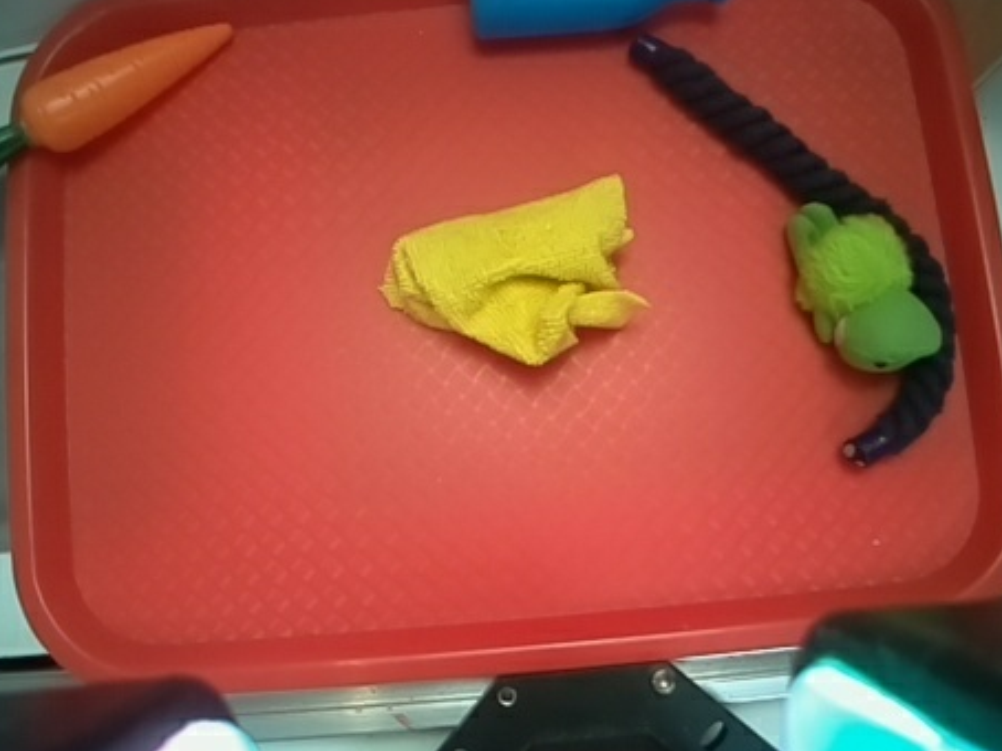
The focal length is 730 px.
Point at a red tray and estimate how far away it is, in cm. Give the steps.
Pixel: (190, 588)
Opposite edges: (491, 49), (537, 668)
Size in the image = √((537 - 491)² + (668 - 49)²) = 621 px
Physical size ≈ 25.9 cm
Depth = focal length · physical size / size in the image = 730 · 25.9 / 621 = 30.4 cm
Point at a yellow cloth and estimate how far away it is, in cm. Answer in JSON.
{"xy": [513, 268], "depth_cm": 28.3}
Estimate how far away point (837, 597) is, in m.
0.290
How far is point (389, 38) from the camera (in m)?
0.308
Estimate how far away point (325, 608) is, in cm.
29.0
